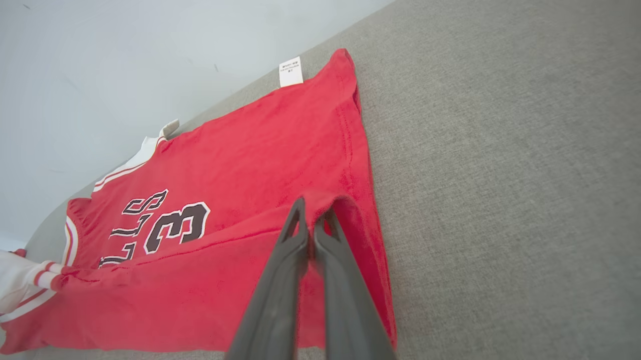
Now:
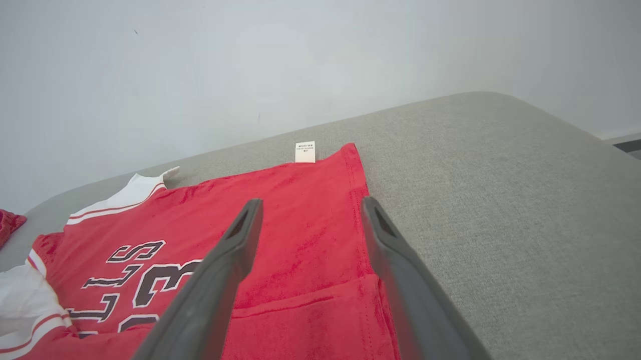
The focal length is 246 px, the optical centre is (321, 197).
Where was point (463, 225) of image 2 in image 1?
[496, 219]
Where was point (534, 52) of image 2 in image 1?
out of view
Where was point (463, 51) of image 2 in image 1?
out of view
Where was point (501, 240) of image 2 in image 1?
[560, 242]
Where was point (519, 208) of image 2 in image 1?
[586, 175]
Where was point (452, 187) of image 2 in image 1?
[473, 148]
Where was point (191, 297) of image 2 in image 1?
on the gripper
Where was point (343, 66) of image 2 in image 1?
out of view
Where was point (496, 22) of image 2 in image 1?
out of view
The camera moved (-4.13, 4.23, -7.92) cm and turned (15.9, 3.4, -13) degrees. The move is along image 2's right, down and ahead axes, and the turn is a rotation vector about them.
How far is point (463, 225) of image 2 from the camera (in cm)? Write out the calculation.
Match in image 1: (496, 219)
Lens distortion: small
Corrected for the turn = (496, 219) rotated by (-15.9, -3.4, 13) degrees = (471, 329)
Parallax in y = 329 - 225 = 104 px
Pixels from centre = 329 - 197 = 132 px
Depth = (focal length · move down - pixels from centre · move ahead) / parallax = (246 · 4.23 - 132 · (-7.92)) / 104 = (1040.58 - (-1045.44)) / 104 = 2086.02 / 104 = 20.1 cm
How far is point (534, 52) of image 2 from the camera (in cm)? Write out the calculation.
Match in image 1: out of view, so can't triangulate
Depth ≈ 50.0 cm
